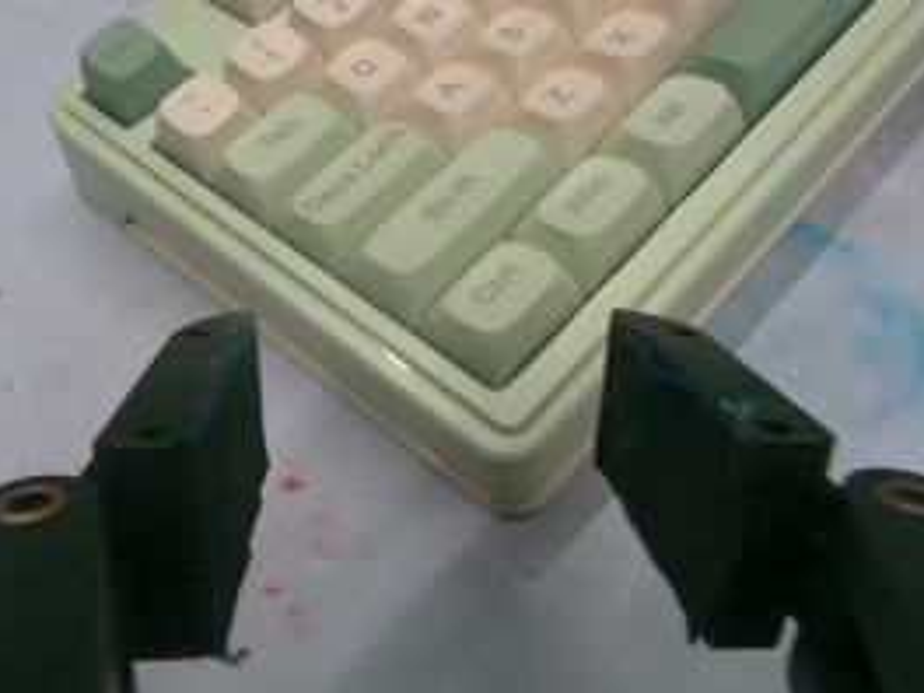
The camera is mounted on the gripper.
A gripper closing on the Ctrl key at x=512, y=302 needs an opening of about two centimetres.
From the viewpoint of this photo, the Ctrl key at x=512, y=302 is twelve centimetres away.
